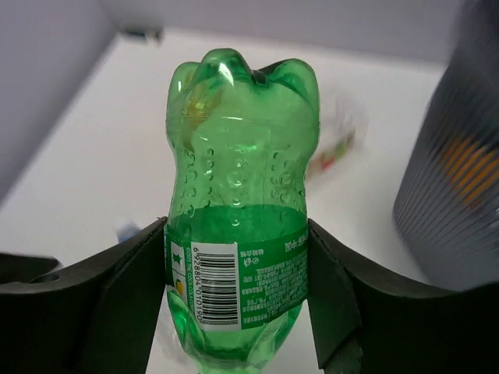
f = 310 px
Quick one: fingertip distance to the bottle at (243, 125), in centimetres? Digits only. 6.4
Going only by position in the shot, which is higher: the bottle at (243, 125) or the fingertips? the bottle at (243, 125)
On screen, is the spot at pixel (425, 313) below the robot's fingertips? yes
